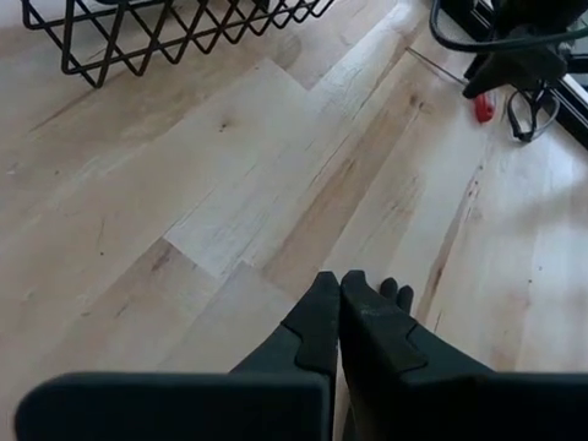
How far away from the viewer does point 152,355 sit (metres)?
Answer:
0.193 metres
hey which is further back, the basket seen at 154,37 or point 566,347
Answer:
Point 566,347
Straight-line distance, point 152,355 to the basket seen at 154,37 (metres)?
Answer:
0.210 metres
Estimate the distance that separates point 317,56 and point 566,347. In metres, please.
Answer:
0.341 metres
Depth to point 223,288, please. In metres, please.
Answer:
0.224 metres
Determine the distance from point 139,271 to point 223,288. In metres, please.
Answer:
0.046 metres
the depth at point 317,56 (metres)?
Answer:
0.357 metres
